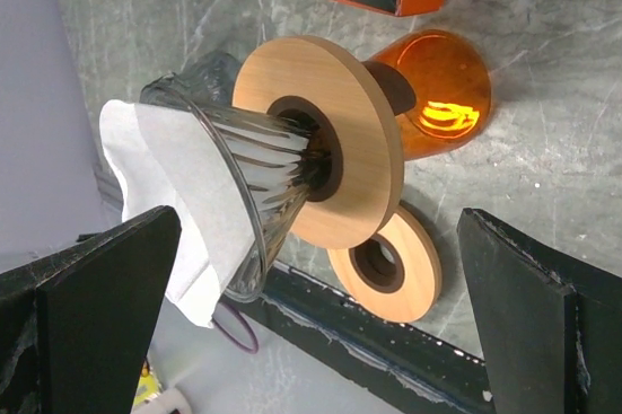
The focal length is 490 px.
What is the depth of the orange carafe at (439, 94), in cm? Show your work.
Actual size: about 8.2 cm
Endpoints: (418, 32), (458, 147)
Apparent size = sqrt((458 - 418)^2 + (147 - 32)^2) = 122 px
Depth = focal length * actual size / apparent size = 490 * 8.2 / 122 = 32.9 cm
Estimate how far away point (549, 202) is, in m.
0.334
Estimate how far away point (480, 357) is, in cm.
42.2
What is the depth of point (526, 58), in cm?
31.2
